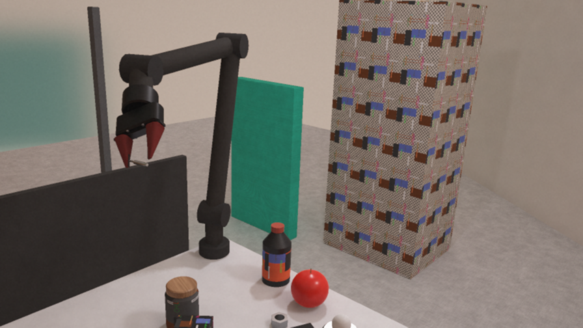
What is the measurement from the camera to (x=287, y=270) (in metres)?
1.109

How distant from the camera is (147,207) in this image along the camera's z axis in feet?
4.399

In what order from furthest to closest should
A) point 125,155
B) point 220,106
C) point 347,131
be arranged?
point 347,131
point 220,106
point 125,155

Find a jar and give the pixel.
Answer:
[181,299]

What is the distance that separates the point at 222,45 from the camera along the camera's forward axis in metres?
1.140

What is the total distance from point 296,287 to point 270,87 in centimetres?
205.8

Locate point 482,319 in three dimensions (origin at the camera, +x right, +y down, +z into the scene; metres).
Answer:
(0.951, 0.773, 2.382)

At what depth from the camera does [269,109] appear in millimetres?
2971

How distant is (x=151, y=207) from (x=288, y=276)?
18.67 inches

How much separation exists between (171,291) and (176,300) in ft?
0.061

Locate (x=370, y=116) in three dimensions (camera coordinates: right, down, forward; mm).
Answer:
(441, -263, 2668)

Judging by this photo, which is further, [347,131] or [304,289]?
[347,131]

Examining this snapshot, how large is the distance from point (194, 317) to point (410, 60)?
1.937 meters

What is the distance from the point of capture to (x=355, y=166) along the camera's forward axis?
110.45 inches

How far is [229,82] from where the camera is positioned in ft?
3.874

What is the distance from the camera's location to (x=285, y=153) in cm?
295.3

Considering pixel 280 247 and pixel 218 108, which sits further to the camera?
pixel 218 108

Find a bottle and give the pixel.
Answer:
(276, 257)

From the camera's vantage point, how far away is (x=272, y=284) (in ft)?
3.623

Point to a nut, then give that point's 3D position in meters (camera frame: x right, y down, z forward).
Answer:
(279, 320), at (-0.024, 0.314, 0.960)
